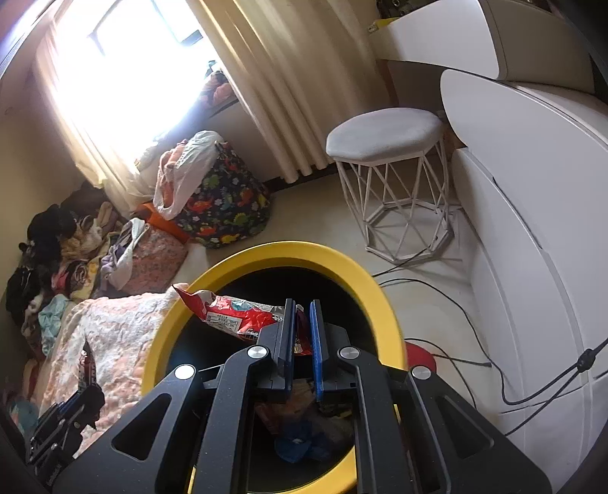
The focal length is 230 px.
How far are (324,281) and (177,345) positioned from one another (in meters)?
0.19

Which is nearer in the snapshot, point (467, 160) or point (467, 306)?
point (467, 160)

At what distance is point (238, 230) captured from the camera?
1188 mm

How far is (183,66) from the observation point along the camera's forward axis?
3.379 ft

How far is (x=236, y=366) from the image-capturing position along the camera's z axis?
0.228ft

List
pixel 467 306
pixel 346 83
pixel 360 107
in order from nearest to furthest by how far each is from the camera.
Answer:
pixel 467 306 → pixel 346 83 → pixel 360 107

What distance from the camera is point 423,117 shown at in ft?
1.66

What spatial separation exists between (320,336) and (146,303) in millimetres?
384

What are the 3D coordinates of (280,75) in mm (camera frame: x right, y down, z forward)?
(-103, -794, 850)

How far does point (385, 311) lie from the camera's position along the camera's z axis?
0.487 ft

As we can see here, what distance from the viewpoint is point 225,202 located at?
3.538 ft

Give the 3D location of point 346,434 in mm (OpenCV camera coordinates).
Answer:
(59, 255, 242)

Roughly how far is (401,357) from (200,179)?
1063mm

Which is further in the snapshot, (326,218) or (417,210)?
(326,218)

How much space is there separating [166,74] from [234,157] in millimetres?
934

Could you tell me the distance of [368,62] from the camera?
0.77 meters

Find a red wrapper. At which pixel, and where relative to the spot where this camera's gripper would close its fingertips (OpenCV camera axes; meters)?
(231, 313), offset (-0.044, 0.002, 0.003)

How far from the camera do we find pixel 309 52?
76.9 cm
